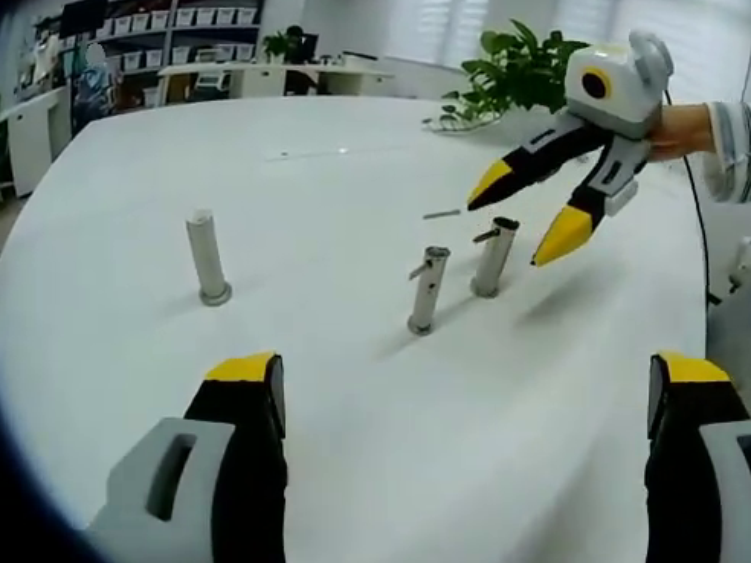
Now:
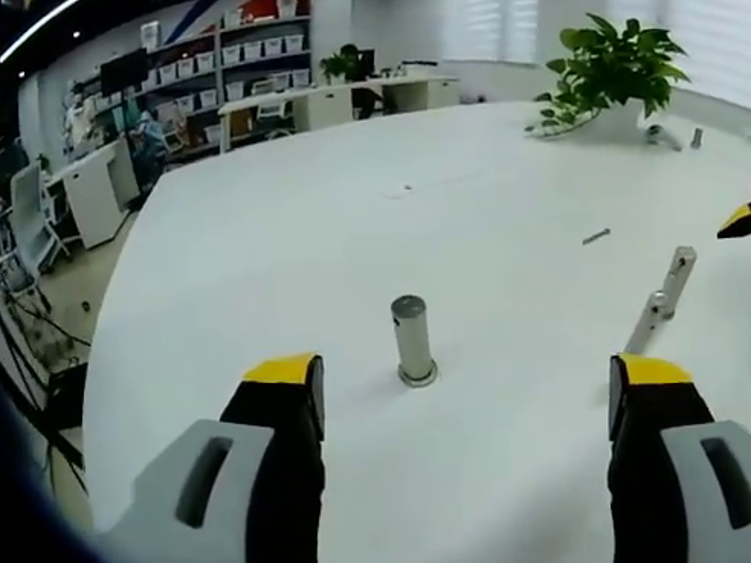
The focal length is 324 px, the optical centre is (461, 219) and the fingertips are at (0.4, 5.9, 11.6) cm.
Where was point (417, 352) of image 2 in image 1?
[211, 270]
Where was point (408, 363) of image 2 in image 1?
[205, 283]
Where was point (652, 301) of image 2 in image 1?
[427, 255]
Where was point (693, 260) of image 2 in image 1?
[513, 232]
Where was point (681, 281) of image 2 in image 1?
[500, 256]
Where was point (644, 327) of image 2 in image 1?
[424, 285]
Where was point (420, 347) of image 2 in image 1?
[212, 265]
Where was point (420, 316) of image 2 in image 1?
[208, 226]
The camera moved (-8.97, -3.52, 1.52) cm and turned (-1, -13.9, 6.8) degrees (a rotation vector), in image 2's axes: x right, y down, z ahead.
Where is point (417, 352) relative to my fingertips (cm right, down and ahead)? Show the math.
In image 1: (211, 270)
Lens distortion: too large to triangulate
Depth by eye ≈ 18.1 cm
Right of the camera ≈ -2.6 cm
Down from the camera ≈ 8.0 cm
Offset = (right, down, depth) − fingertips = (-2.6, 8.0, 18.1) − (0.4, 5.9, 11.6) = (-3.0, 2.1, 6.5) cm
Between the fingers? no
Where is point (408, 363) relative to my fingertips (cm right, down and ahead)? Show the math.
In image 1: (205, 283)
Lens distortion: too large to triangulate
Depth by eye ≈ 18.5 cm
Right of the camera ≈ -3.3 cm
Down from the camera ≈ 9.0 cm
Offset = (right, down, depth) − fingertips = (-3.3, 9.0, 18.5) − (0.4, 5.9, 11.6) = (-3.7, 3.1, 6.9) cm
Between the fingers? no
